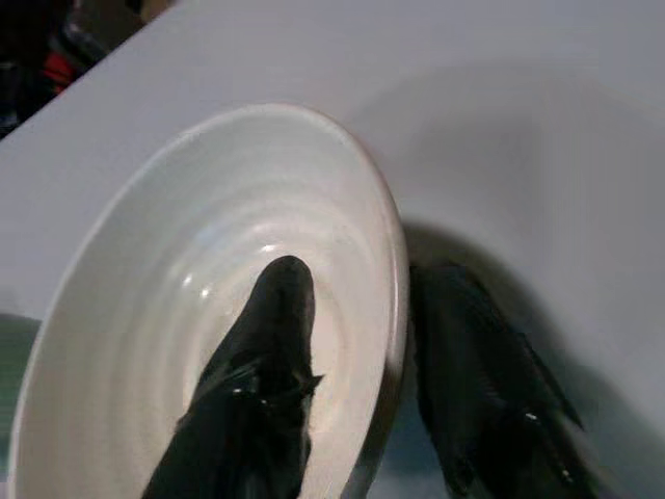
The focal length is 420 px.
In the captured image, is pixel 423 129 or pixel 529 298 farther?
pixel 423 129

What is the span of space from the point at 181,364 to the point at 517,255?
139 mm

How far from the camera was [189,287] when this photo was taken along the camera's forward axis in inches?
7.04

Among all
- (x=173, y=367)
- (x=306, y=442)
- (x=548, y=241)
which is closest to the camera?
(x=306, y=442)

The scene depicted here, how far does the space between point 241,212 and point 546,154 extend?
0.12 meters

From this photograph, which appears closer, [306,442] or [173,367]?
[306,442]

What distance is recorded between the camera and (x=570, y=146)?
0.491ft

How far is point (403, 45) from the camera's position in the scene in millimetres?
225

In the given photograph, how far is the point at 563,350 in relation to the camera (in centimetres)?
12.4

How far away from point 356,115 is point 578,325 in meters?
0.15

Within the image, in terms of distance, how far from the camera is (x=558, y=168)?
149 millimetres

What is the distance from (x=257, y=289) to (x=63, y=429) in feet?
0.39

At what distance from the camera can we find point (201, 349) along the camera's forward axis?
17.7 centimetres

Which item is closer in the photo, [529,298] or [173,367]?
[529,298]

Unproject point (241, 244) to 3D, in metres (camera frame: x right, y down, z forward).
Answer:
(-0.037, 0.000, 0.172)

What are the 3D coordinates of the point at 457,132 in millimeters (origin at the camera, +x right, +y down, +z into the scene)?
(54, -49, 183)

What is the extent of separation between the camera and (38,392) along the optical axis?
15.4 centimetres

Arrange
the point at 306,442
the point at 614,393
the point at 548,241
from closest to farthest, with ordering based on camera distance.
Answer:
the point at 306,442 < the point at 614,393 < the point at 548,241

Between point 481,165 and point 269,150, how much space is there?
3.32 inches

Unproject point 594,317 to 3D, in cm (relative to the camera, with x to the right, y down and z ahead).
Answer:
(7.7, 2.2, 12.3)

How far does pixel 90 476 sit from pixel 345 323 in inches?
4.23

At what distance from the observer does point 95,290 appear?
6.72 inches

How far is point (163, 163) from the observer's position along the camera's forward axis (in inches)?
6.13
